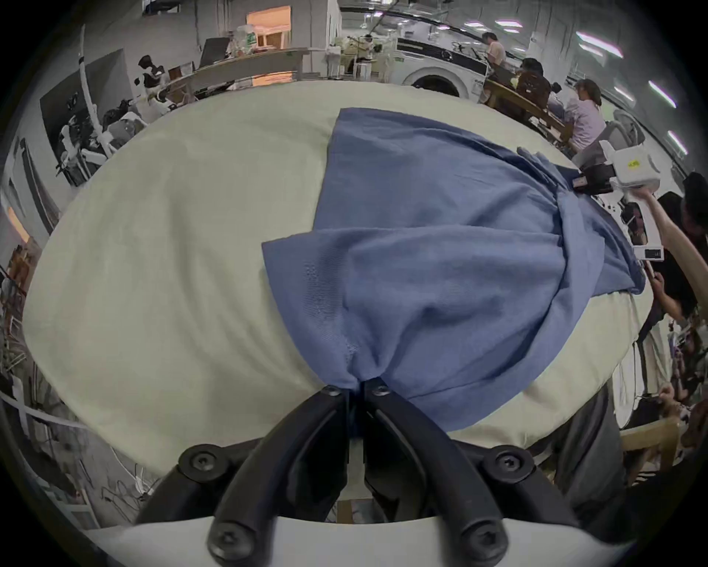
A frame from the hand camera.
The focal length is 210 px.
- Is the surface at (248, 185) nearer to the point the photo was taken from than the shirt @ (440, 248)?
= no
